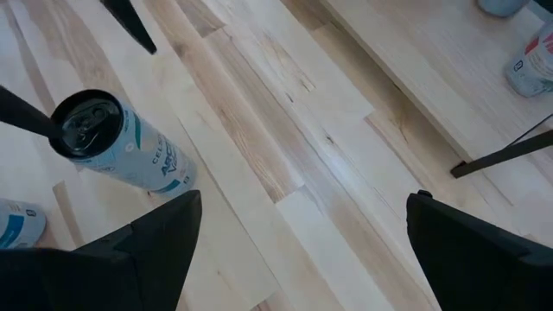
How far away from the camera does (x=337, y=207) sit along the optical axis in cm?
32.6

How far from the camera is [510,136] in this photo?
0.29m

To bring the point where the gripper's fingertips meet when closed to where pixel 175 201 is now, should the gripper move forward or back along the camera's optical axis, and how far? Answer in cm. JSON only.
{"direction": "back", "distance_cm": 1.9}

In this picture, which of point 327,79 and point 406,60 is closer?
point 406,60

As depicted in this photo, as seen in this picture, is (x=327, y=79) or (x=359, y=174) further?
(x=327, y=79)

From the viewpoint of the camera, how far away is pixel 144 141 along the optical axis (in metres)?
0.22

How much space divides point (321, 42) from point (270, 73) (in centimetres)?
8.9

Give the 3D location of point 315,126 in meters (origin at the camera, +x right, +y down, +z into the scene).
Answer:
(0.045, -0.040, 0.358)

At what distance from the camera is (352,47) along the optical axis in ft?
1.28

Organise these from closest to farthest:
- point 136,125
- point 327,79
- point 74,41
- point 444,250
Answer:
point 444,250 < point 136,125 < point 327,79 < point 74,41

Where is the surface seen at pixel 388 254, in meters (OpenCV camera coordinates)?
(0.120, 0.107, 0.308)

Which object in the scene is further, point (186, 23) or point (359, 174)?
point (186, 23)

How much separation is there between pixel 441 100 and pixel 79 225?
449mm

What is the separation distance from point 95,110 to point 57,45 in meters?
0.33

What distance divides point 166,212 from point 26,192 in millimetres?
392

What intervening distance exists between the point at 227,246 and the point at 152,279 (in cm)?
26.0

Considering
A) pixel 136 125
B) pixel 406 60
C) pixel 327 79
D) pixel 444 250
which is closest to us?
pixel 444 250

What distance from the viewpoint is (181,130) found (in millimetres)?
364

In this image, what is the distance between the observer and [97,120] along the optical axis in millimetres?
191

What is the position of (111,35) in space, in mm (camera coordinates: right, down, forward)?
(-256, -185, 415)

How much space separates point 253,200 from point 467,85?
0.921 ft

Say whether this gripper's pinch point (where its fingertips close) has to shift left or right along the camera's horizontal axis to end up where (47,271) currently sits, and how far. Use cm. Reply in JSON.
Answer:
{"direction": "left", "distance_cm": 4.5}

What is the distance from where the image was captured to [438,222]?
85mm

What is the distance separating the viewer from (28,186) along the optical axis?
34.9 cm

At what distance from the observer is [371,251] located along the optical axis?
1.015ft

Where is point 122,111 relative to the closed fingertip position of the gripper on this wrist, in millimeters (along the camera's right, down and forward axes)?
(-122, -51, 85)

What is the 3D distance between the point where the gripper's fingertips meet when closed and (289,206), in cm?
22.3
